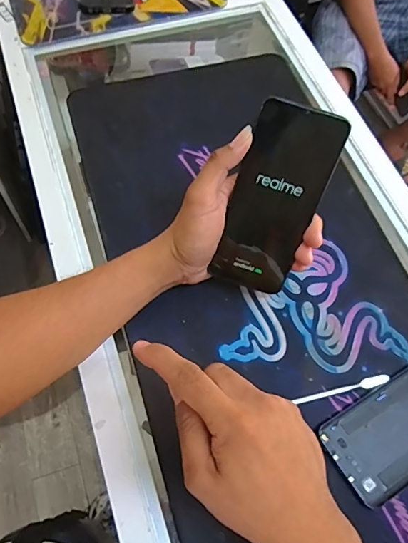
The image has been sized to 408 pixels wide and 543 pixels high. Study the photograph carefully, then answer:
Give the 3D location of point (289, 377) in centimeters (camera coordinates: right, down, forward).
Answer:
(7.9, 9.9, 39.6)

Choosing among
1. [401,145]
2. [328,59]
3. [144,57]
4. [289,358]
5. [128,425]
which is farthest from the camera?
[401,145]

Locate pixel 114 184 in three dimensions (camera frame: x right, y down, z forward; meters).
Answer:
(-0.102, -0.098, 0.481)

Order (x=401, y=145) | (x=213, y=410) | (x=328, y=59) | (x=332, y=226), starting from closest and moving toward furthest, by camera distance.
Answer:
1. (x=213, y=410)
2. (x=332, y=226)
3. (x=328, y=59)
4. (x=401, y=145)

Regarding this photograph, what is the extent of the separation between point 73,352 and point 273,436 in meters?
0.18

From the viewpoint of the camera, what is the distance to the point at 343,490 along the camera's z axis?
0.35 m

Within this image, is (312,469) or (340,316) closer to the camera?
(312,469)

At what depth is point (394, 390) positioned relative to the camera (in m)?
0.40

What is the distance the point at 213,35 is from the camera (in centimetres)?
89.1

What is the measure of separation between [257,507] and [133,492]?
0.444ft

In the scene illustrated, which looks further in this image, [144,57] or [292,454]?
[144,57]

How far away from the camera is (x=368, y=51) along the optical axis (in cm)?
138.8

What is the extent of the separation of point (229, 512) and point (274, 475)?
3.6cm

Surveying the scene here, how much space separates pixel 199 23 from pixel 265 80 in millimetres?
166

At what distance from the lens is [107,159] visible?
1.620ft

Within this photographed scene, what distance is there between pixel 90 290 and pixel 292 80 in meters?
0.38

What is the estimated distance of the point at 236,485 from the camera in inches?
9.97

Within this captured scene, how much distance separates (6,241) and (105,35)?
1232mm

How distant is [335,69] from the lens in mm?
1380

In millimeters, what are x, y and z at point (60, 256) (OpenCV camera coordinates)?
(-150, -15, 435)

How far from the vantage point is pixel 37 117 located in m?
0.51

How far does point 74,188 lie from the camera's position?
479mm
